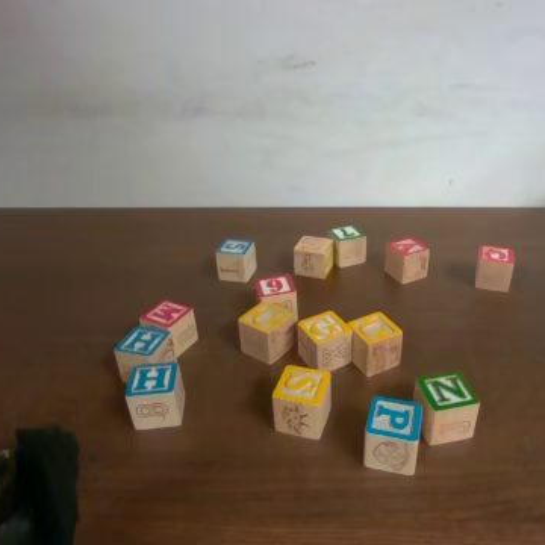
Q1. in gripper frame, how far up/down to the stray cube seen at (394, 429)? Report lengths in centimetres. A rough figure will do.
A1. 13 centimetres down

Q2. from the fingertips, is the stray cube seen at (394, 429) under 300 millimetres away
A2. yes

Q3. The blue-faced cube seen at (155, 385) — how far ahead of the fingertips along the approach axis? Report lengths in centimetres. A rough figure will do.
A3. 17 centimetres

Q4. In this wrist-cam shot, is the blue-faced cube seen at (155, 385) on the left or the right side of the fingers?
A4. left

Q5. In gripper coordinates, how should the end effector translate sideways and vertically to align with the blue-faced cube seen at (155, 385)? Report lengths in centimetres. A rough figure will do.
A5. 10 centimetres left / 13 centimetres down

